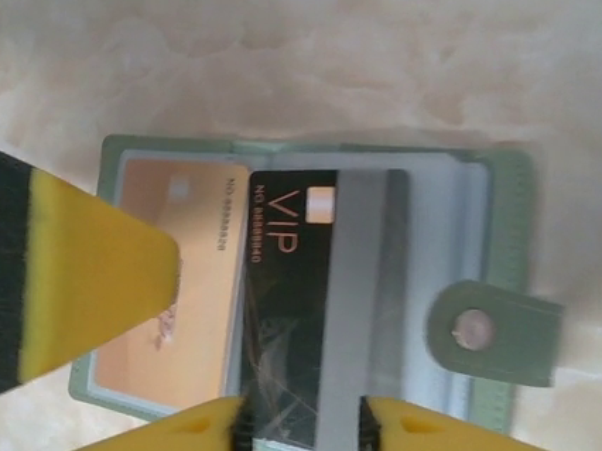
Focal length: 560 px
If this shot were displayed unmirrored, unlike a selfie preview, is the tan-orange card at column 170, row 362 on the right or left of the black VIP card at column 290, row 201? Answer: left
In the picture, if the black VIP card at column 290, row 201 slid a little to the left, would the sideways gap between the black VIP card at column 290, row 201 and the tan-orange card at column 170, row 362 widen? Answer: no
